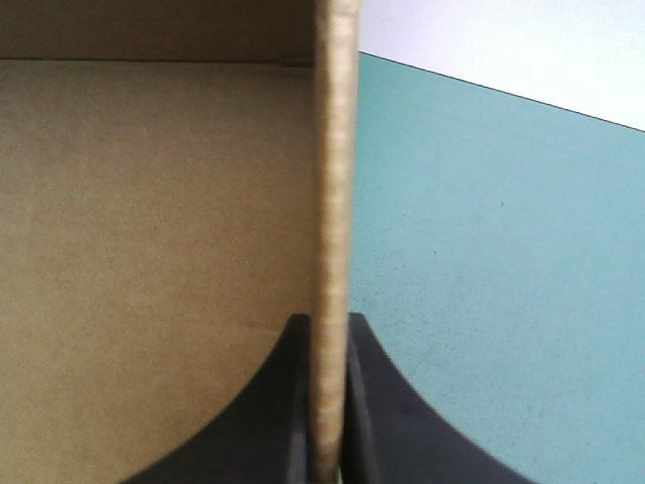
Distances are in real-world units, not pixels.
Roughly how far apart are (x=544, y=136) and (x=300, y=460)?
0.538 m

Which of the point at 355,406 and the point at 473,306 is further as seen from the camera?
the point at 473,306

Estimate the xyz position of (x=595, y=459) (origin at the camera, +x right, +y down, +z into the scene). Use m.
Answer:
(0.219, 0.192, 0.401)

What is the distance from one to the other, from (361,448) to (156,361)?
13.5 centimetres

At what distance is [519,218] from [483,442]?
21.3 centimetres

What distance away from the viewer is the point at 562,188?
1.667ft

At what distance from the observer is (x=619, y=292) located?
46.1 cm

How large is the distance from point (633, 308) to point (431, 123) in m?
0.261

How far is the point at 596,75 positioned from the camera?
53.5 cm

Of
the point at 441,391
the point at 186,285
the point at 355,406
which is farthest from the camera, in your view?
the point at 441,391

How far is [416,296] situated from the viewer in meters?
0.466

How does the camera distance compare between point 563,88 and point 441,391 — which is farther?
point 563,88

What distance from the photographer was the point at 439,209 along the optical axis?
504 mm

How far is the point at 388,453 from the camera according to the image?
0.218 ft

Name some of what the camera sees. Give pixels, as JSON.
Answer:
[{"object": "box wall", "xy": [334, 152]}]

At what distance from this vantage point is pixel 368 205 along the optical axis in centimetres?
50.9

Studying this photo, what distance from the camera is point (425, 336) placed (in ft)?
1.474

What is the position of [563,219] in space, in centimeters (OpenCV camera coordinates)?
(23.9, 0.1, 49.4)
